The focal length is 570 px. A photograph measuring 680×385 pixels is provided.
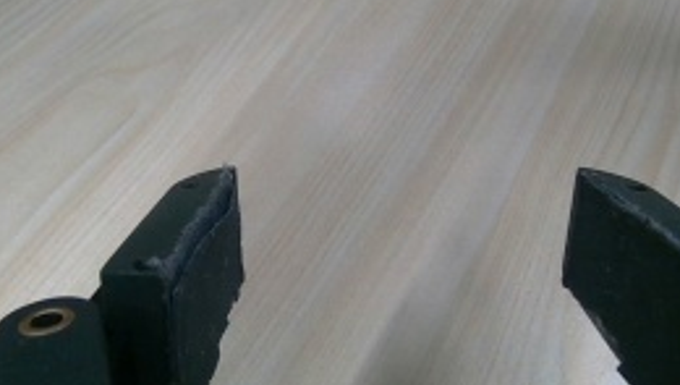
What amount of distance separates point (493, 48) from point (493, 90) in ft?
0.067

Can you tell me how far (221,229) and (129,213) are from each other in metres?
0.097

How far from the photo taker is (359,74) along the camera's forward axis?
0.201 metres

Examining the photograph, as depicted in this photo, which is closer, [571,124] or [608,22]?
[571,124]

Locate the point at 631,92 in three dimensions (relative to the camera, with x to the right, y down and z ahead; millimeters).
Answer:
(101, -34, 192)

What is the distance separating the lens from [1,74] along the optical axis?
20.8cm

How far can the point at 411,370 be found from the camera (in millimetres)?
147

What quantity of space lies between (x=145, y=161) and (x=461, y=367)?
0.380ft

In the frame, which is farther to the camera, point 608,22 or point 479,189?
point 608,22

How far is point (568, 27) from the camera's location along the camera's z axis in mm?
209

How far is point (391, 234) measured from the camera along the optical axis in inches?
6.60

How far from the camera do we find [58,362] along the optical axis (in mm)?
62

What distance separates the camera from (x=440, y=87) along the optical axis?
19.6 cm

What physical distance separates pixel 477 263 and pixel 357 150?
0.052m

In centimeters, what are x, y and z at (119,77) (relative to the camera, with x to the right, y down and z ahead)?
(-7.9, -4.1, 20.5)

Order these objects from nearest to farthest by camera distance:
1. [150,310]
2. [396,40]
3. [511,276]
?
[150,310] → [511,276] → [396,40]

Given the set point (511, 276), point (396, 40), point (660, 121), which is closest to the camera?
point (511, 276)

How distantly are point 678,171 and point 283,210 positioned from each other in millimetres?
124

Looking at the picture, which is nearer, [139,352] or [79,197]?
[139,352]

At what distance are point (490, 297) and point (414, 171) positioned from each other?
0.150 ft

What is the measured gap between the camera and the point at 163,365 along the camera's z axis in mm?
71

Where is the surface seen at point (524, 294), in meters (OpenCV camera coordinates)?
(0.051, 0.028, 0.156)

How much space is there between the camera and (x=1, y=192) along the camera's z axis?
0.181 metres
